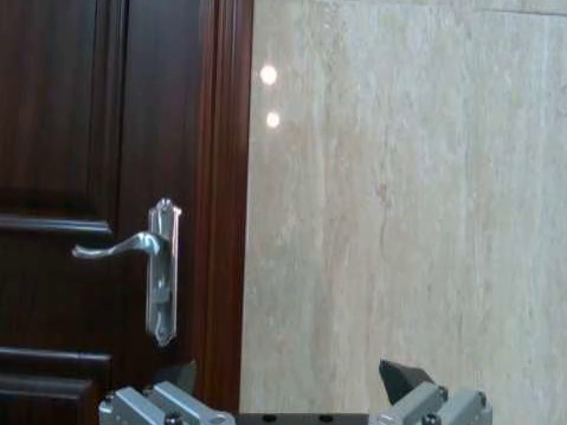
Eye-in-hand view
What's the as-the-crow-flies distance from the door handle @ (140, 242) to the surface at (10, 199)? Roughly is fine.

213 millimeters

Tell me the distance from the viewpoint to the surface at (380, 220). Roughly is fine.

431 millimeters

Camera-to-door handle @ (140, 242) range? Roughly is fine.

474 millimeters

what is distance of the surface at (78, 208) to the camera
Roughly is fine.

524 millimeters

